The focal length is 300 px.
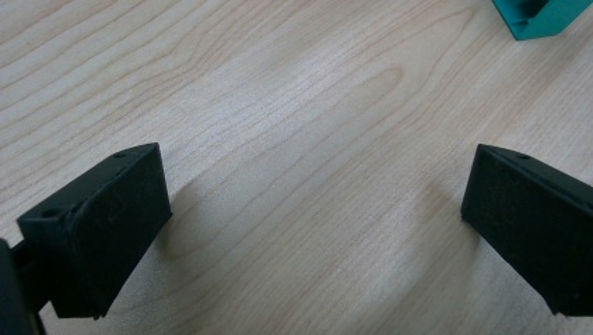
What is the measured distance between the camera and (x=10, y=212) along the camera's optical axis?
9.4cm

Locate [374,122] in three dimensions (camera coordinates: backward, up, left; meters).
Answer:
(-0.107, 0.016, -0.027)

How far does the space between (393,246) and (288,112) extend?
0.06m

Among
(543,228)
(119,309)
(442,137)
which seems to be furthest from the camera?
(442,137)

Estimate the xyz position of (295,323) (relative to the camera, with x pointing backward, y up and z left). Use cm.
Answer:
(-8.3, -4.3, 0.0)

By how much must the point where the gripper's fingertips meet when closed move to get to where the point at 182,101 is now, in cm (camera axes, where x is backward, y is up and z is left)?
(-0.2, 1.9, 4.6)

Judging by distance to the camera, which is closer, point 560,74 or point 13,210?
point 13,210

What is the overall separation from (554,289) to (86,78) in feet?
0.50

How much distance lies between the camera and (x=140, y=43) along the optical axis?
11.9 centimetres

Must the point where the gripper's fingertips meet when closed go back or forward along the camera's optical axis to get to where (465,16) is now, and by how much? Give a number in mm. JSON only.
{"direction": "forward", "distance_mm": 19}

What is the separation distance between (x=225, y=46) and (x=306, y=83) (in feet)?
0.12

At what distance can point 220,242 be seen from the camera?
9.1 cm

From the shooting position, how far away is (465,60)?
118mm

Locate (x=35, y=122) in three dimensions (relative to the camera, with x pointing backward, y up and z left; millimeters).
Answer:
(-106, 16, 91)

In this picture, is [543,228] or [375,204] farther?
[375,204]

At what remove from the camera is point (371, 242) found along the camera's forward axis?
0.301 feet

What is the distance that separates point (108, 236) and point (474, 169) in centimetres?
8.6

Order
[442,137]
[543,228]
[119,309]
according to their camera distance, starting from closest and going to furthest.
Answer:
[543,228]
[119,309]
[442,137]

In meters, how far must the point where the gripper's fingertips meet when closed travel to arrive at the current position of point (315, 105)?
0.02

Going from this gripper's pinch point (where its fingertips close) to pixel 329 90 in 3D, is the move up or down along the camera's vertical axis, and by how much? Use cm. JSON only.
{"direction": "up", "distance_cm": 2.4}

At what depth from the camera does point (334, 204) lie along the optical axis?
96 millimetres

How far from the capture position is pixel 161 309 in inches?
3.32

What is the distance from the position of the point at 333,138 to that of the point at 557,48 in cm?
10.1

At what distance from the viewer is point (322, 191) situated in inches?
3.83

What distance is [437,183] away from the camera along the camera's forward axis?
9.9 centimetres

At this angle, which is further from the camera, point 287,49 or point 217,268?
point 287,49
